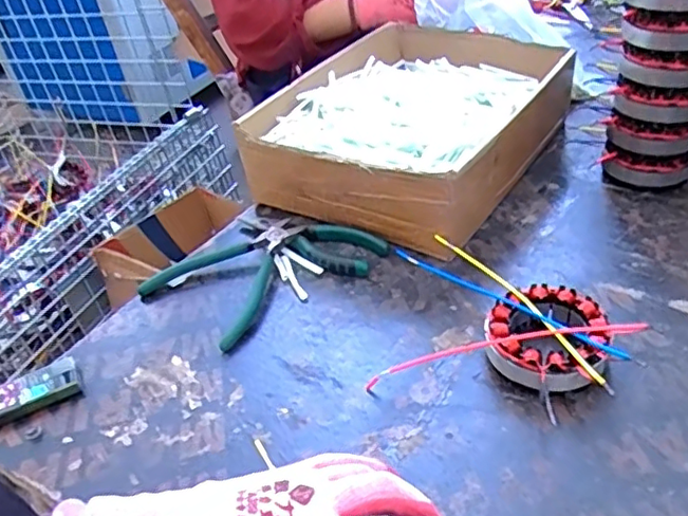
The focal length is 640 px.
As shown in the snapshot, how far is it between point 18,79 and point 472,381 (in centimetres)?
154.8

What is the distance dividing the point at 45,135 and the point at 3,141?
10.2 cm

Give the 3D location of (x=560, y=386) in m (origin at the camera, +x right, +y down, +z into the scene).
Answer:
(0.146, 0.087, 0.427)

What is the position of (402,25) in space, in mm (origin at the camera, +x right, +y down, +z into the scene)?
(74, -293, 809)

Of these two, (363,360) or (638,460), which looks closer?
(638,460)

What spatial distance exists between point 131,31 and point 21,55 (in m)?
0.39

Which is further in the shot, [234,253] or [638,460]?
[234,253]

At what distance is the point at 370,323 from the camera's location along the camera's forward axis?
517 millimetres

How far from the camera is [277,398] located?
46.5 centimetres

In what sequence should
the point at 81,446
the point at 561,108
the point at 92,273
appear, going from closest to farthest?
the point at 81,446
the point at 561,108
the point at 92,273

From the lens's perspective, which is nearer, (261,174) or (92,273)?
(261,174)

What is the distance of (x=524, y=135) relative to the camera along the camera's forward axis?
62.5cm

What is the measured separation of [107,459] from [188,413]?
5.9 cm

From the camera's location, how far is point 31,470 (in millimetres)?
444

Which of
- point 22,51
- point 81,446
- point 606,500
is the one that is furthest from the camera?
point 22,51

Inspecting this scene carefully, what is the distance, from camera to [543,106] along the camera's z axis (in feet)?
2.14

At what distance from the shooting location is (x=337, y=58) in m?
0.73

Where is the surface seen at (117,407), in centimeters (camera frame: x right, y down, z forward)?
(-16.5, 10.9, 47.8)

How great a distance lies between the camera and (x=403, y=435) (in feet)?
1.40

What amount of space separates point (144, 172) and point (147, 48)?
277mm

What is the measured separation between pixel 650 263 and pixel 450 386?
0.22 metres

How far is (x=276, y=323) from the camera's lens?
20.81 inches

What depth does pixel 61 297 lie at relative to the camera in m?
1.11
